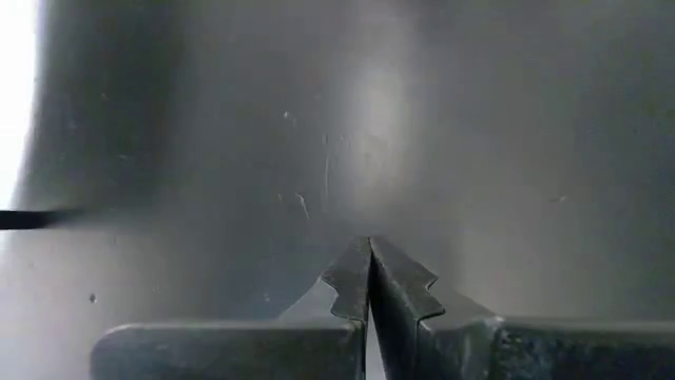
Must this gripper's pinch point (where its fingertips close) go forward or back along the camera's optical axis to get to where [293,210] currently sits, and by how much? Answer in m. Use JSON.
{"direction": "forward", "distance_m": 0.092}

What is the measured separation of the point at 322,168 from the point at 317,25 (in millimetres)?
91

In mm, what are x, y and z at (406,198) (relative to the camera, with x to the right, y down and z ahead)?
(39, 4, 197)

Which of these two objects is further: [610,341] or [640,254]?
[640,254]

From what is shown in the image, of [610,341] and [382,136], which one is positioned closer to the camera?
[610,341]

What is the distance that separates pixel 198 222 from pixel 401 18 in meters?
0.176

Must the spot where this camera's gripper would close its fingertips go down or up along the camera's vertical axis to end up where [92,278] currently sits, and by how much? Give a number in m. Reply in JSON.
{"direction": "down", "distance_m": 0.033}

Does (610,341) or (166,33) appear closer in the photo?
(610,341)

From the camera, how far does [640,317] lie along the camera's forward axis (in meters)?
0.181

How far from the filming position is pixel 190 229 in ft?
0.673

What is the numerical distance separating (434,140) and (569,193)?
81 mm

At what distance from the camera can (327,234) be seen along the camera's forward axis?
19.8 cm

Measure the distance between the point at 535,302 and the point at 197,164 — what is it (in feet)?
0.691

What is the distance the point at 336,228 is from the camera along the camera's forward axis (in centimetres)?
19.9

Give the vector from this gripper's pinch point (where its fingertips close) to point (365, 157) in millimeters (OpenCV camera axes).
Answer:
(5, -40, 93)

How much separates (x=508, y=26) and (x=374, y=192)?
0.425 ft

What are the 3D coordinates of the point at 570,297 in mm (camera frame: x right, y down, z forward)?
(126, 57, 184)

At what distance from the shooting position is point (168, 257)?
0.670 ft

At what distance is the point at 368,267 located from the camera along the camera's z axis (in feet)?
0.266

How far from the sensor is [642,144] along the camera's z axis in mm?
191

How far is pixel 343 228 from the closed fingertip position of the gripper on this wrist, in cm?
8.9

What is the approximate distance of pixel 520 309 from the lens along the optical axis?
0.609ft

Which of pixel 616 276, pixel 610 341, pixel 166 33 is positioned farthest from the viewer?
pixel 166 33

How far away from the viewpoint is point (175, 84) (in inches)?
8.55

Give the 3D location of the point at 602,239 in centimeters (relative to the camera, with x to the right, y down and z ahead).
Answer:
(14.5, 2.6, 18.7)

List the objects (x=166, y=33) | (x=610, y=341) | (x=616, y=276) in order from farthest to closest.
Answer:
(x=166, y=33), (x=616, y=276), (x=610, y=341)

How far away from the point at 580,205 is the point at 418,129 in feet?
0.328
